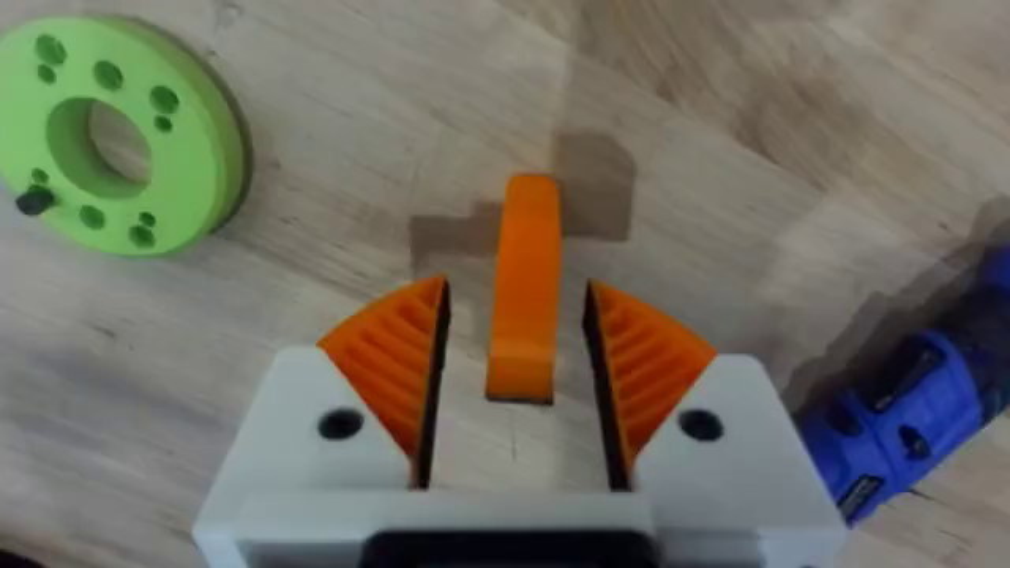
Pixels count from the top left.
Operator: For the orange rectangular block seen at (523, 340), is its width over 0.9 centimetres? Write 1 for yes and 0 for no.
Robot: 1
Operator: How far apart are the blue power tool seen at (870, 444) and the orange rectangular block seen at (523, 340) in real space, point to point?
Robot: 16.9 centimetres
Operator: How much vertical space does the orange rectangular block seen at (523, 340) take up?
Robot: 9.2 centimetres
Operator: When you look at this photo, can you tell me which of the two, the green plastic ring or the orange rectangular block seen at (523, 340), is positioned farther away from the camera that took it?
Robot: the green plastic ring
